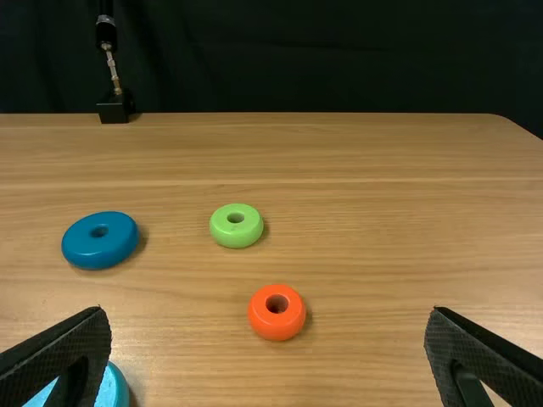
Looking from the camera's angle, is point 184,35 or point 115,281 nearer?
point 115,281

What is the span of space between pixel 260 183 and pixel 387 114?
0.328 meters

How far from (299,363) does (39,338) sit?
19.2 cm

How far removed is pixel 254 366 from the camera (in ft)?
0.744

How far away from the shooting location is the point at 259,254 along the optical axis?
1.031 feet

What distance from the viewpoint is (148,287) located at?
0.282m

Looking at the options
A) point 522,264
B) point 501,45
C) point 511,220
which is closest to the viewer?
point 522,264

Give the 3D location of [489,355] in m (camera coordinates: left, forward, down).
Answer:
(-0.046, 0.067, 0.031)

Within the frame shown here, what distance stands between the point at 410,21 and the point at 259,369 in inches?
25.70

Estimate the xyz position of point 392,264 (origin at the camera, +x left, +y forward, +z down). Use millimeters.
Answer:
(-118, 306, 55)

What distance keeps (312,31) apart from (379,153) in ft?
1.001

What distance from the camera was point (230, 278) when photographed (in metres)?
0.290

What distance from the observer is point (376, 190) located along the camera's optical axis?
0.403 m

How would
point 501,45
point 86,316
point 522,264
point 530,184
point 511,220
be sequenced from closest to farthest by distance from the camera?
point 86,316
point 522,264
point 511,220
point 530,184
point 501,45

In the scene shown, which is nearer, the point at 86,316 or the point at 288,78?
the point at 86,316

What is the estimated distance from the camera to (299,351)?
0.776 feet

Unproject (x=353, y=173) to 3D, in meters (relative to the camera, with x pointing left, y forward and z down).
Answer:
(-0.115, 0.434, -0.042)

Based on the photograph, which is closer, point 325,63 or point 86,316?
point 86,316

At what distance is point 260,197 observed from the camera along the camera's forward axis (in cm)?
38.7

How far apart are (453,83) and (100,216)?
691mm

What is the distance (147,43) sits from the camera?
0.650 metres

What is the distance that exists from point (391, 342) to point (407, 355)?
0.013m

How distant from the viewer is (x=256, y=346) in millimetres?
239
